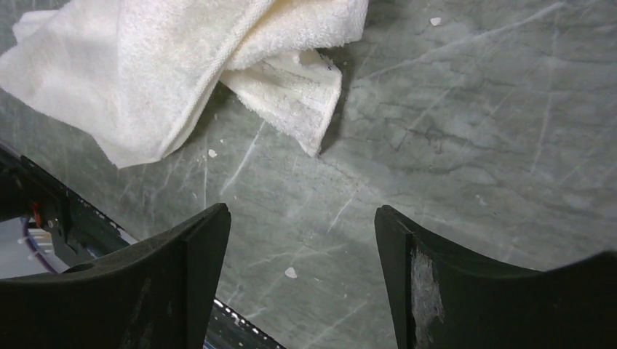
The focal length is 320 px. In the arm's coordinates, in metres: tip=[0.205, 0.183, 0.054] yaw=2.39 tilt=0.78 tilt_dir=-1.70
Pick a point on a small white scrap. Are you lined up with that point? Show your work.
Small white scrap: pixel (289, 273)
Going straight down, the gripper lands at: (345, 186)
Error right in the image: about -0.042 m
Error up in the image: about -0.074 m
Image right, in the arm's axes = (cos(yaw), sin(yaw)) = (cos(2.39), sin(2.39)) = (-0.731, 0.683)
Image up, in the arm's axes = (-sin(yaw), cos(yaw)) = (-0.683, -0.731)
Move = error right * image right + error up * image up = -0.042 * (-0.731, 0.683) + (-0.074) * (-0.683, -0.731) = (0.081, 0.025) m
Target = tip + move = (0.205, 0.183) + (0.081, 0.025) = (0.286, 0.208) m
Distance to move = sqrt(0.081^2 + 0.025^2) = 0.085 m
Lined up (within 0.02 m)? 0.085 >= 0.02, so no
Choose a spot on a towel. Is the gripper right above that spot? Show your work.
Towel: pixel (112, 91)
Going straight down, the gripper lands at: (345, 186)
Error right in the image: about -0.176 m
Error up in the image: about 0.055 m
Image right, in the arm's axes = (cos(yaw), sin(yaw)) = (cos(2.39), sin(2.39)) = (-0.731, 0.683)
Image up, in the arm's axes = (-sin(yaw), cos(yaw)) = (-0.683, -0.731)
Move = error right * image right + error up * image up = -0.176 * (-0.731, 0.683) + 0.055 * (-0.683, -0.731) = (0.091, -0.160) m
Target = tip + move = (0.205, 0.183) + (0.091, -0.160) = (0.296, 0.023) m
Distance to move = sqrt(0.091^2 + (-0.160)^2) = 0.184 m
Lined up (within 0.02 m)? 0.184 >= 0.02, so no
